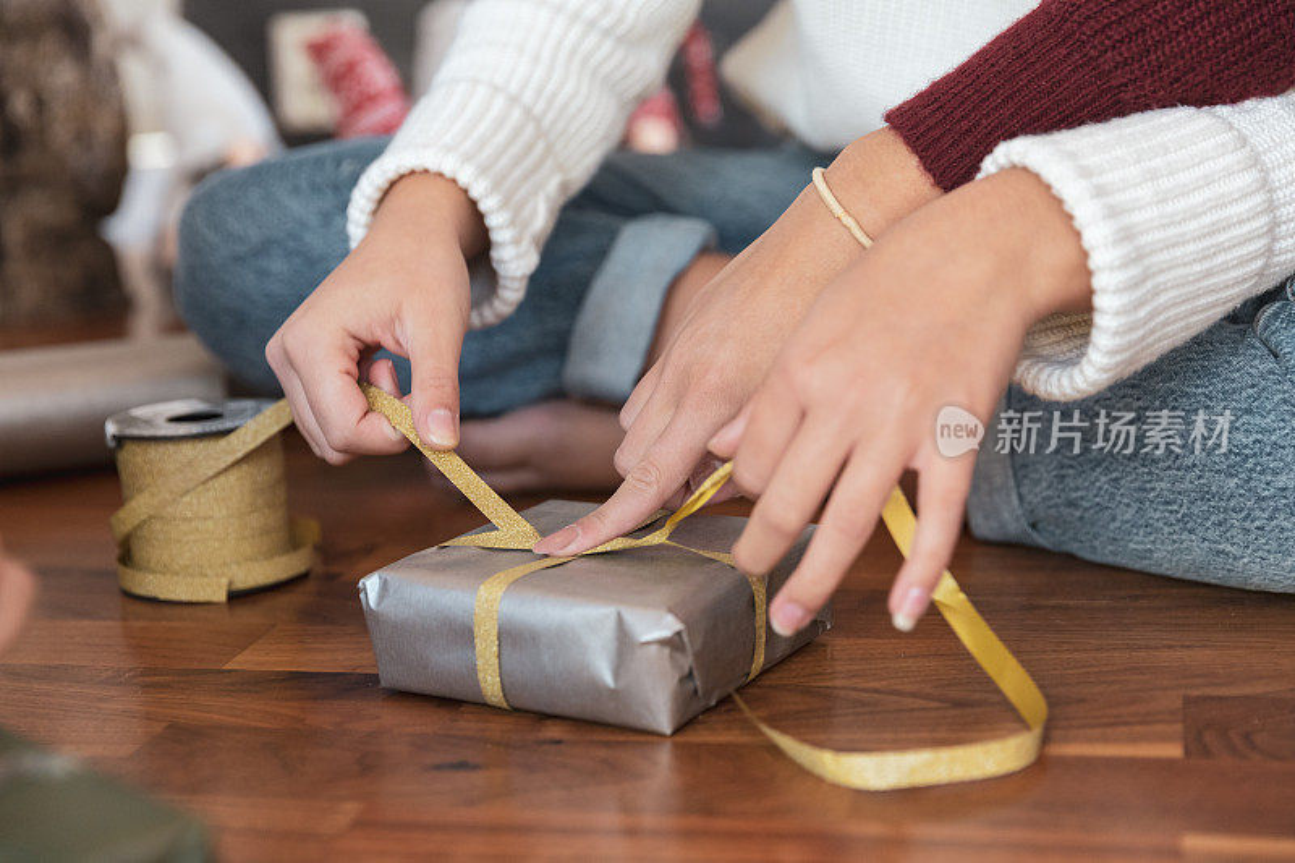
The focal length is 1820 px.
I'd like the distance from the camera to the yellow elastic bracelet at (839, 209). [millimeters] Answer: Close to 616 mm.
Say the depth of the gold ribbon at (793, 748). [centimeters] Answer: Maybe 55.4 cm.
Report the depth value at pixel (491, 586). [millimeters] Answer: Looks like 582 mm.
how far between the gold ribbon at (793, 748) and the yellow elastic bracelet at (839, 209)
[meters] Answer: 0.183 m or so.
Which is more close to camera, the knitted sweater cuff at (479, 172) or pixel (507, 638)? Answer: Pixel (507, 638), I think.
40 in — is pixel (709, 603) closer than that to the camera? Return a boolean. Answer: true
